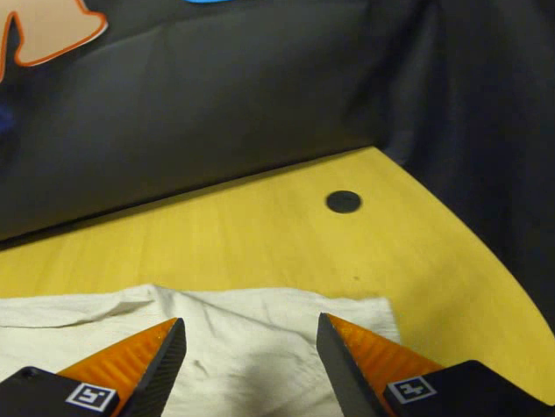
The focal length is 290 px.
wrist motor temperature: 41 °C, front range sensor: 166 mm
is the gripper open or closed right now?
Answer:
it's open, with a gap between the two fingers.
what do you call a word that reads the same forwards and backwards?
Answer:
a palindrome
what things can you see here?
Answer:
a wooden table, some off-white cloth, a black round spot on the table, dark fabric, bits of tan and blue shapes, and two gripper fingers with square markers.
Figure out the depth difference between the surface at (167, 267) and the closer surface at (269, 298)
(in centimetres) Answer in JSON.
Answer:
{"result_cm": 6}
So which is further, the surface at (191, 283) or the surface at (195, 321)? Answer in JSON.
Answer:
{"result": "surface at (191, 283)"}
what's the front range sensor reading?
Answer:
the front range sensor reads 166 mm.
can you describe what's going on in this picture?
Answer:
the camera looks past two orange and black gripper fingers at a yellowish wooden surface with a piece of off-white fabric lying on it. behind it there's a dark covering with parts of a tan, orange-edged shape and a blue shape at the top. a dark curtain-like cloth hangs on the right.
